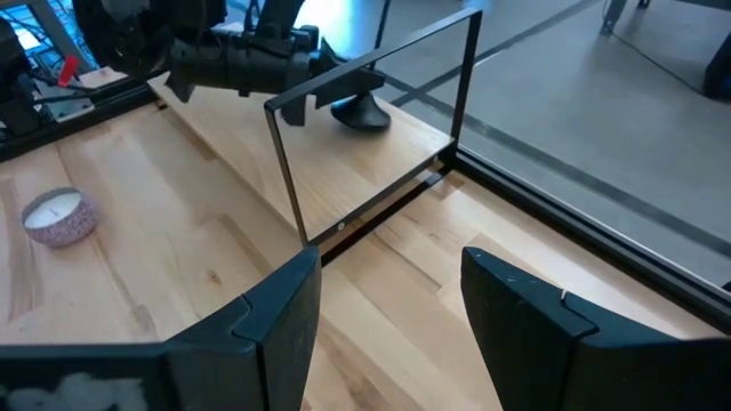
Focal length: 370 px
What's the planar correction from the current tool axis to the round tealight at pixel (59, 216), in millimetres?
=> left 316 mm; down 83 mm
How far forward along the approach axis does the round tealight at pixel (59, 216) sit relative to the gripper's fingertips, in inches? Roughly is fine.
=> 10 in
